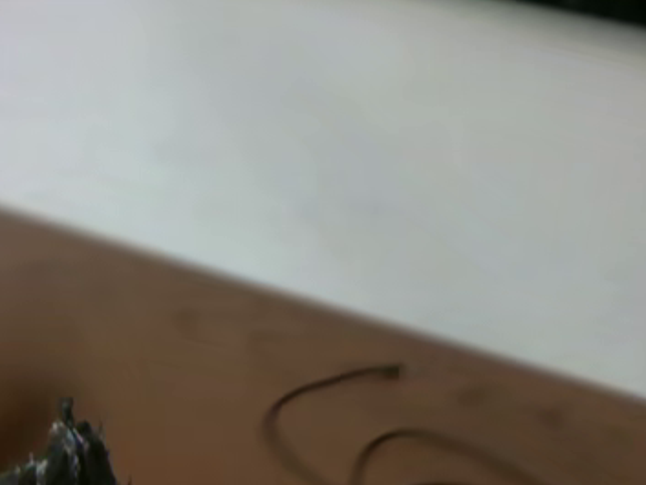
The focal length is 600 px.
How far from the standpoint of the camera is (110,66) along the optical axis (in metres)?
0.72

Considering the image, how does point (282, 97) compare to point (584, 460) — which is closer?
point (584, 460)

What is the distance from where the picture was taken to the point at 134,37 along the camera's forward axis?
2.291 feet

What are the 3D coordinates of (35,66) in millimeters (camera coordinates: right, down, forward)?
(-341, -210, 758)

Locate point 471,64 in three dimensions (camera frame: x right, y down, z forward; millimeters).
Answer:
(149, -178, 584)

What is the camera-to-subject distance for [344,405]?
0.59 meters

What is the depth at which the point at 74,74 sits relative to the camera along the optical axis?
745 mm

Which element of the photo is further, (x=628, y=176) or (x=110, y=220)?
(x=110, y=220)

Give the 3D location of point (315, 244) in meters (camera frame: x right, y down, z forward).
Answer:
(-0.006, 0.002, 0.721)

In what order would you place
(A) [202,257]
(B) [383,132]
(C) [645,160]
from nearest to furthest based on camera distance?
(C) [645,160] < (B) [383,132] < (A) [202,257]

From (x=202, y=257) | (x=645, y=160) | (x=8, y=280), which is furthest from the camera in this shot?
(x=202, y=257)

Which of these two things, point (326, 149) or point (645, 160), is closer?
point (645, 160)

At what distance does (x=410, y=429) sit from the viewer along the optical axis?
57.5cm

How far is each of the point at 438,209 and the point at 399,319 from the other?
0.15 m

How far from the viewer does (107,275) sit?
0.75 meters

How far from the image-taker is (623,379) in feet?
2.14

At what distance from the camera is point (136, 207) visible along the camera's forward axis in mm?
790

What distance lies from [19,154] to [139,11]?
0.897 ft

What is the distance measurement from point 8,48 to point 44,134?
106mm

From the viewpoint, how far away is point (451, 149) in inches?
24.48

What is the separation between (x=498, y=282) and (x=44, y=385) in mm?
471

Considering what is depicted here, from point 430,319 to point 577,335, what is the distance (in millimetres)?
171

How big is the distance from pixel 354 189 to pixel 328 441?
27.8 centimetres
